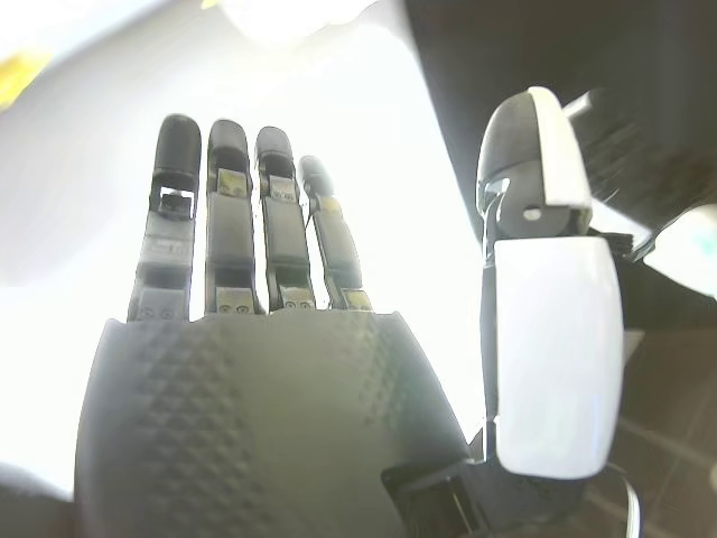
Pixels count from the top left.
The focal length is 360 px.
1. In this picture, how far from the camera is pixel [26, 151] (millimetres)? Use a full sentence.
The z-distance from the camera to pixel [26, 151] is 250 millimetres.
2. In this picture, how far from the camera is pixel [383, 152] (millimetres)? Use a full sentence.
The z-distance from the camera to pixel [383, 152] is 358 millimetres.
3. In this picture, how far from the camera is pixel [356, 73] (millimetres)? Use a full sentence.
The z-distance from the camera to pixel [356, 73] is 331 millimetres.
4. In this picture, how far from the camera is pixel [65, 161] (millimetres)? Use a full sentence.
The z-distance from the camera to pixel [65, 161] is 264 millimetres.
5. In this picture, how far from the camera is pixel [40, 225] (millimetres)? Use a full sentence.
The z-distance from the camera to pixel [40, 225] is 265 millimetres.
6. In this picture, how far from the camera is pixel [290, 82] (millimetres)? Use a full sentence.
The z-distance from the camera to pixel [290, 82] is 316 millimetres.
